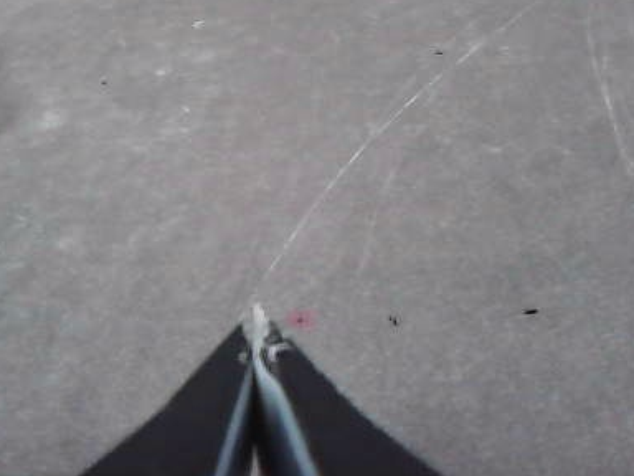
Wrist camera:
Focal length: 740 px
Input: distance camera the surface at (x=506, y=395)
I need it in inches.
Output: approx. 10.6in
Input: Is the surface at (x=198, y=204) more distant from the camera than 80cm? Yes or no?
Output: no
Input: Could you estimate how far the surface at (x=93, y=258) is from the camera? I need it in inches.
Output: approx. 13.6in
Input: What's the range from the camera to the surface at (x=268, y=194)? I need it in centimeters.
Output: approx. 37.7cm
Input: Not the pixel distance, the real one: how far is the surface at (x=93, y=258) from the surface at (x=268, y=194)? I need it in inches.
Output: approx. 3.6in
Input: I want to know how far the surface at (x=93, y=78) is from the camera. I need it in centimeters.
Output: approx. 50.2cm
